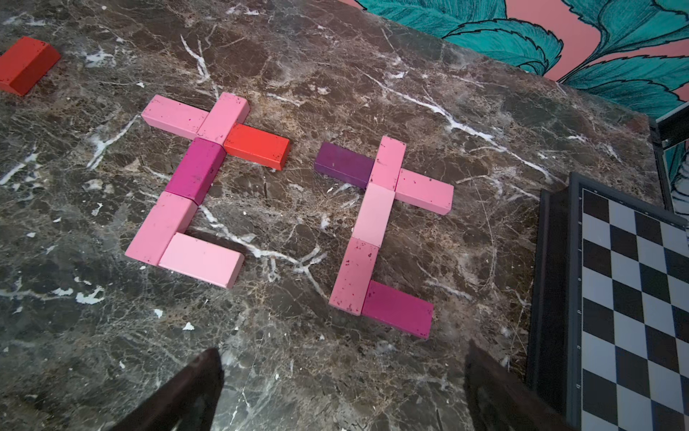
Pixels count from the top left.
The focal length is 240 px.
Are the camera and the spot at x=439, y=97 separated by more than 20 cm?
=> yes
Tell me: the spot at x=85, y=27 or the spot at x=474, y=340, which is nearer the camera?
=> the spot at x=474, y=340
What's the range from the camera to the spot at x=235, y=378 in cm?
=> approx. 19.3 cm
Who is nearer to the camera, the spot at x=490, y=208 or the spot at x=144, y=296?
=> the spot at x=144, y=296
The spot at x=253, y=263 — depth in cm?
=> approx. 22.4 cm
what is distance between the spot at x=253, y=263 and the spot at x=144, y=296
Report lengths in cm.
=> approx. 9.2 cm
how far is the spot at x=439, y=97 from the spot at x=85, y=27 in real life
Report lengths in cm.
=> approx. 44.7 cm
